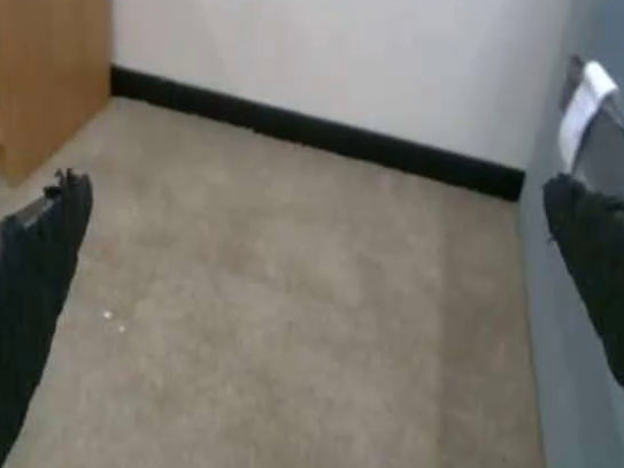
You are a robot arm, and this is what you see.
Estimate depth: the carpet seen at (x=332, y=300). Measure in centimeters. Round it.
82 centimeters
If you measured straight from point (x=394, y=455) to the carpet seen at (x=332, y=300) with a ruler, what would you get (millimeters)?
211 millimeters
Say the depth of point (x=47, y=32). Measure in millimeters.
899 millimeters
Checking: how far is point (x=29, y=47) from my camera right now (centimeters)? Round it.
86 centimeters
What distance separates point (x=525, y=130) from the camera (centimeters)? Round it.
103 centimeters
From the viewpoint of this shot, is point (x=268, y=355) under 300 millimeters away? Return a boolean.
False
